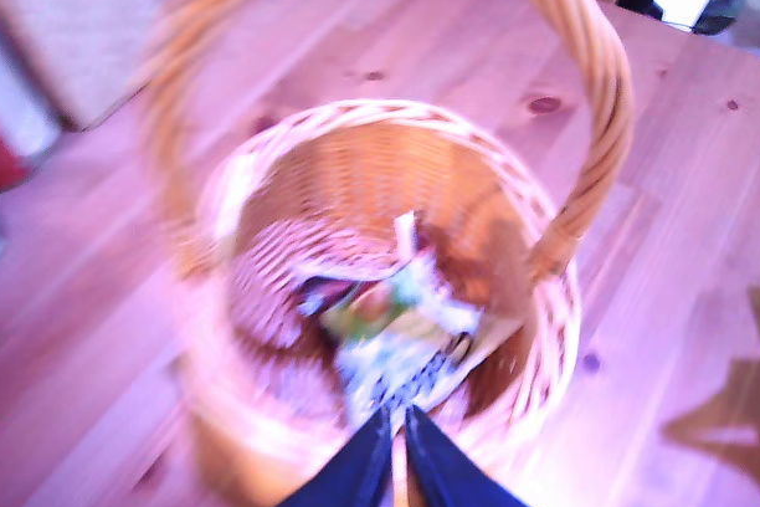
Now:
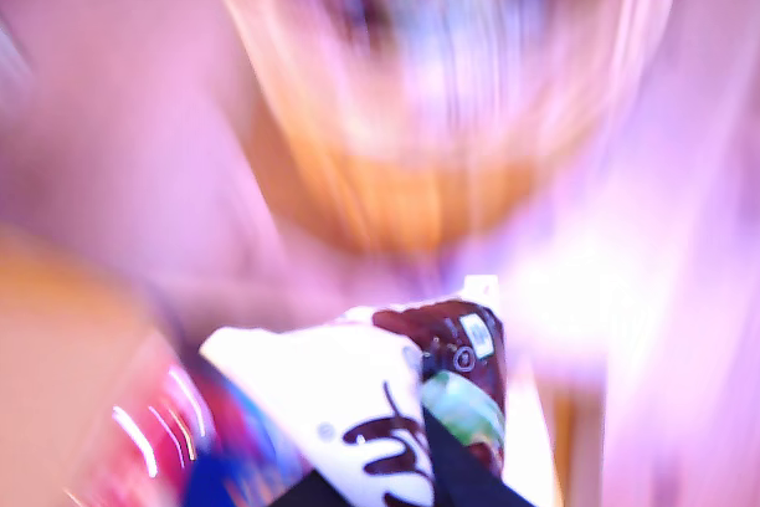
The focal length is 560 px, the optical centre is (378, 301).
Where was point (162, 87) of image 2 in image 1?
[134, 358]
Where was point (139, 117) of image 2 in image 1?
[104, 381]
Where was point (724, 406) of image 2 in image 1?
out of view
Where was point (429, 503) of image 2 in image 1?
moved
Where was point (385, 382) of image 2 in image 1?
moved
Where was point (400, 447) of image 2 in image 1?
moved
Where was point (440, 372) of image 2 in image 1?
moved
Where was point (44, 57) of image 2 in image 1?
[36, 307]
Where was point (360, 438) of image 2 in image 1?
moved
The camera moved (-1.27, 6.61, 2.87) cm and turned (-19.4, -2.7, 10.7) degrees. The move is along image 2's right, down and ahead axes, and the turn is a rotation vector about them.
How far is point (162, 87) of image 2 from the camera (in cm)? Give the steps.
Match in image 1: (134, 358)
Lens distortion: small
With the camera's turn undone = (134, 358) rotated by (19.4, 2.7, -10.7) degrees = (160, 210)
Disparity in y = 210 - 87 = 123 px
Pixels from centre = 210 - 301 = -91 px
Depth = (focal length * move down - pixels from centre * move ahead) / disparity = (560 * 6.61 - (-91) * 2.87) / 123 = (3701.6 - (-261.17)) / 123 = 3962.77 / 123 = 32.2 cm
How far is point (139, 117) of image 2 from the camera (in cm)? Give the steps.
Match in image 1: (104, 381)
Lens distortion: small
With the camera's turn undone = (104, 381) rotated by (19.4, 2.7, -10.7) degrees = (139, 237)
Disparity in y = 237 - 117 = 120 px
Pixels from centre = 237 - 301 = -64 px
Depth = (focal length * move down - pixels from centre * move ahead) / disparity = (560 * 6.61 - (-64) * 2.87) / 120 = (3701.6 - (-183.68)) / 120 = 3885.28 / 120 = 32.4 cm
